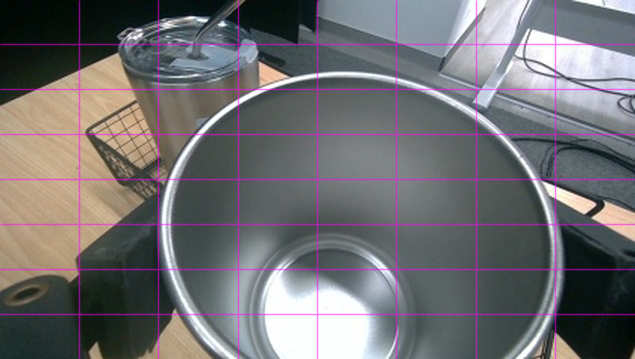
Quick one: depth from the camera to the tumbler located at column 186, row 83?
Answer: 195mm
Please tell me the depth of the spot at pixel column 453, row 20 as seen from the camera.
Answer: 1533mm
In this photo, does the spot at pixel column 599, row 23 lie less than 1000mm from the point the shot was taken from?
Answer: no
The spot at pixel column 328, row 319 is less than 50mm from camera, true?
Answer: no
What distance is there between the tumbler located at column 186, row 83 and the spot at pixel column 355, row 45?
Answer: 1790mm
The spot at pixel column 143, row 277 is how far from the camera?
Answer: 63mm
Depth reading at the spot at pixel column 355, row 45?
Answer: 1821mm
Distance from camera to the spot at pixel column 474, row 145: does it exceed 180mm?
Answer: no
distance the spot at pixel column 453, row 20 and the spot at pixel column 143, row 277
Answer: 1794mm
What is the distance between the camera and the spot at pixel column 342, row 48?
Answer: 1793mm
